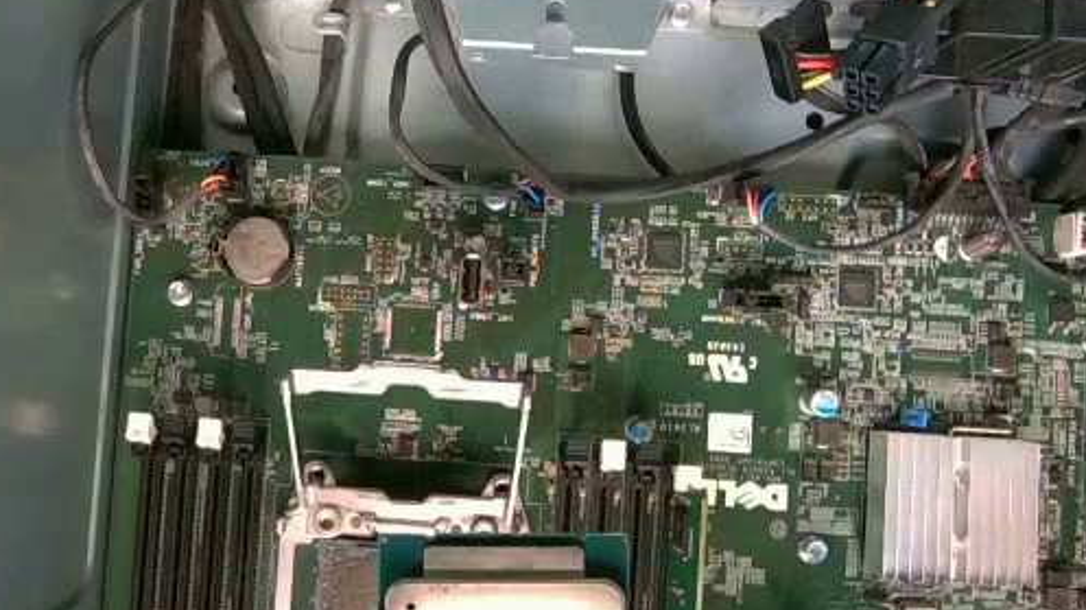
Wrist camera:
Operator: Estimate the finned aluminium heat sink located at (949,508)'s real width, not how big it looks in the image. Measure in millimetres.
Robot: 48 mm, roughly.
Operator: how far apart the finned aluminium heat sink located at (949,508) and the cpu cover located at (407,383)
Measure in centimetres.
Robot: About 15.9 cm apart.
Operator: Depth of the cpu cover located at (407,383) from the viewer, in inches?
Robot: About 10.2 in.
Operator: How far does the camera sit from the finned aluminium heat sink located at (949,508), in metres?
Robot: I'd say 0.243 m.
